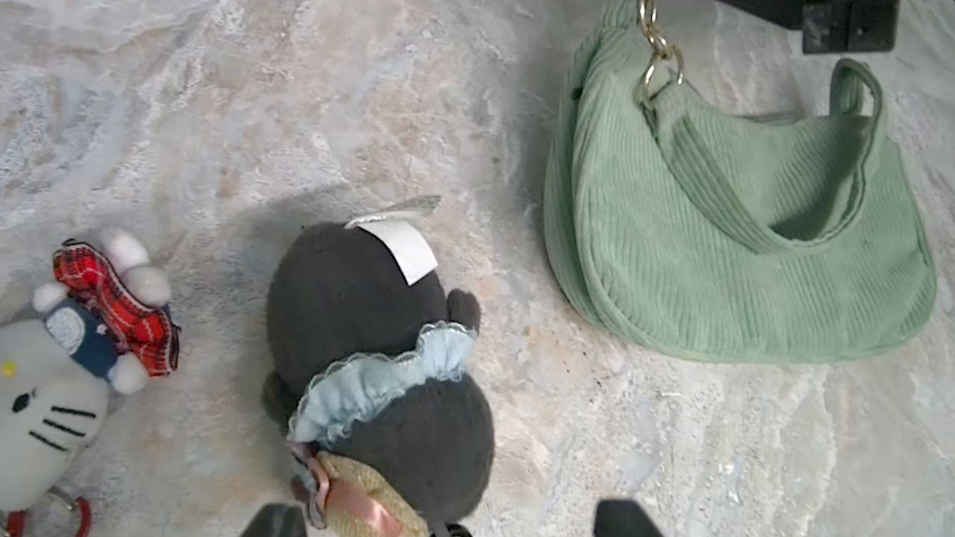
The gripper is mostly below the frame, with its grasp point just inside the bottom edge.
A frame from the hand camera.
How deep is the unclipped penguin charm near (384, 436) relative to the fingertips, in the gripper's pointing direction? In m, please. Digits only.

0.079

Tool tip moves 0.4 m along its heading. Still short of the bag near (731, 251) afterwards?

no

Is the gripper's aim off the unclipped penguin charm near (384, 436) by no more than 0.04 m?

no

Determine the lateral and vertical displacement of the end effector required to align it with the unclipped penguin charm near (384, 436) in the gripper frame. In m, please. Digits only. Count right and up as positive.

-0.022, -0.067

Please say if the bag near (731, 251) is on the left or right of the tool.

right

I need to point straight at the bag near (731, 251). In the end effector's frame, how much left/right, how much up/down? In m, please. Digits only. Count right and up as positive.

0.153, -0.074

